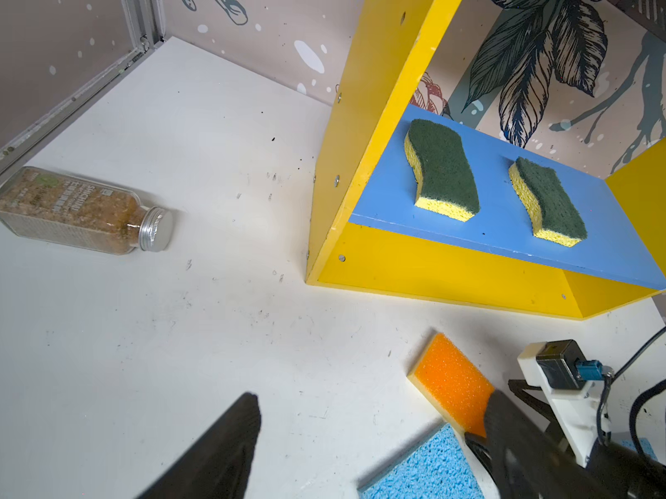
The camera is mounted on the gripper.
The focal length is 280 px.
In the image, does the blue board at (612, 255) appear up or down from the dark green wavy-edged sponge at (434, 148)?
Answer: Down
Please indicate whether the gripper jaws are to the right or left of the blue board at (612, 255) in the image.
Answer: Left
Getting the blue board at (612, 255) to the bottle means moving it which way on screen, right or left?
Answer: Left
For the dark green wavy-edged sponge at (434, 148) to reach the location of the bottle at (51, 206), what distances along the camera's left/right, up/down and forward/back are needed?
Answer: Left 34.6 centimeters, down 6.7 centimeters and back 6.0 centimeters
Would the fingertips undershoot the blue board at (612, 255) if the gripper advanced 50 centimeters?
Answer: No
